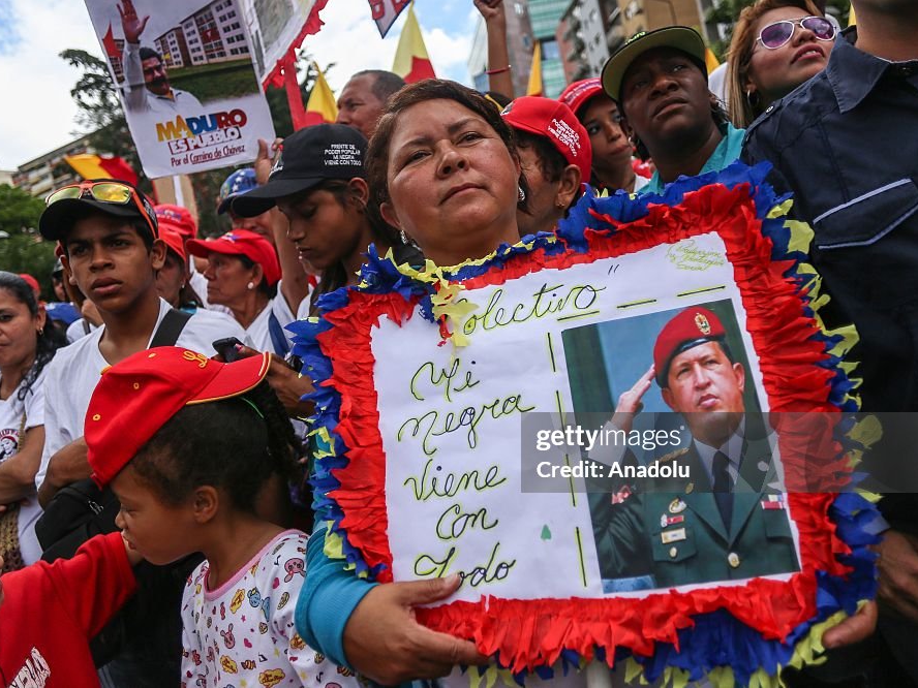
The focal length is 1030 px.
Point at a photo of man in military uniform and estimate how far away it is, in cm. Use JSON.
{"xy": [716, 479], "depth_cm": 91.1}
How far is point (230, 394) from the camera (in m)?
1.249
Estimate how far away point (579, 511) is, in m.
0.940
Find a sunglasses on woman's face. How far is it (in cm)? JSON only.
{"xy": [789, 26], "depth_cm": 165.4}
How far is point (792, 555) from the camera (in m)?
0.890
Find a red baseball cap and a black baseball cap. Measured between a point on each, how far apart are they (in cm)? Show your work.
Red baseball cap: pixel (155, 398), depth ≈ 122.3 cm
Black baseball cap: pixel (308, 165), depth ≈ 156.1 cm
Difference across the image ≈ 36.3 cm
Depth difference = 156.1 − 122.3 = 33.8 cm
Straight-line distance = √(difference across the image² + depth difference²) = √(36.3² + 33.8²) = 49.6 cm
